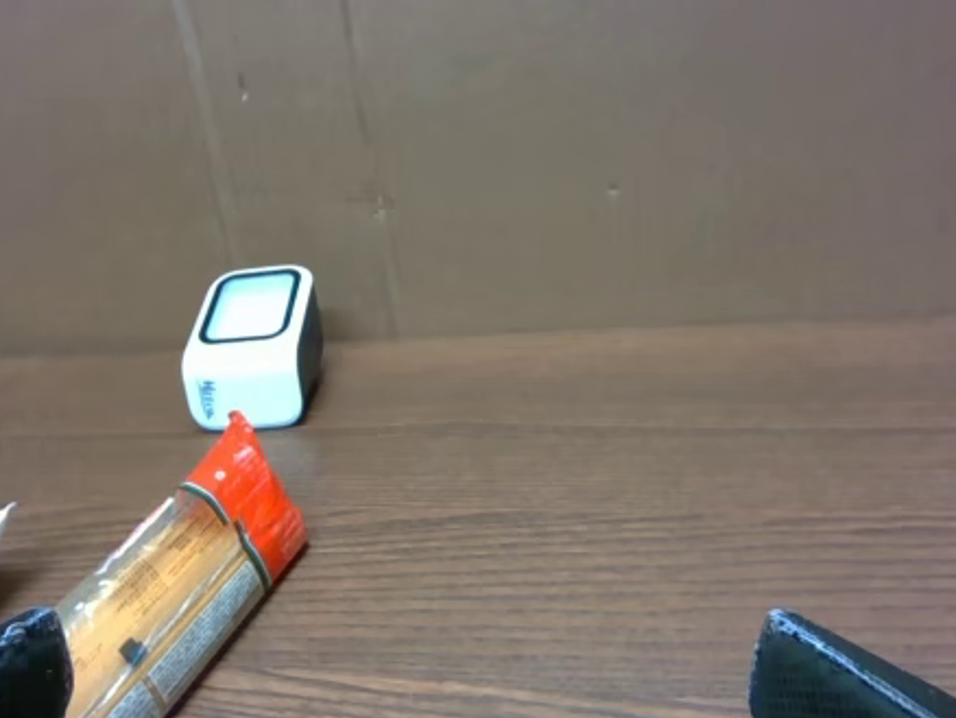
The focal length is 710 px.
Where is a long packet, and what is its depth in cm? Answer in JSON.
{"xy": [153, 612], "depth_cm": 29.7}
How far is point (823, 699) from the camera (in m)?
0.078
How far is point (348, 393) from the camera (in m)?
0.573
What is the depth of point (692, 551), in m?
0.360
